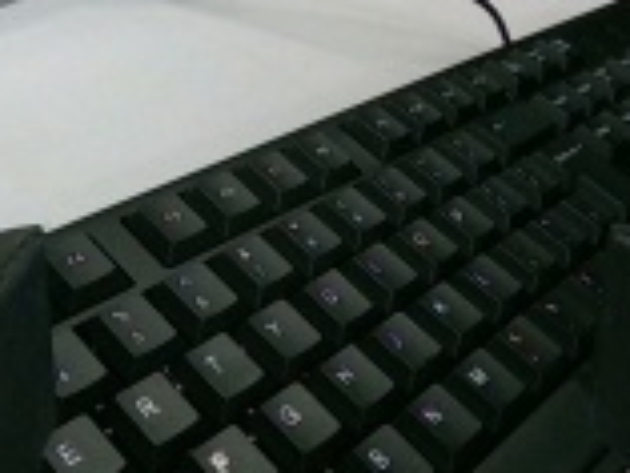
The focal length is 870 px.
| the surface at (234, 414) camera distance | 184 millimeters. |
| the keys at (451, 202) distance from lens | 253 millimeters. |
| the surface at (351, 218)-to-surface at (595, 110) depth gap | 95 millimeters. |
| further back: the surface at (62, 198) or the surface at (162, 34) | The surface at (162, 34). |
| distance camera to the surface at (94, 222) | 210 millimeters. |
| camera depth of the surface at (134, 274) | 202 millimeters. |
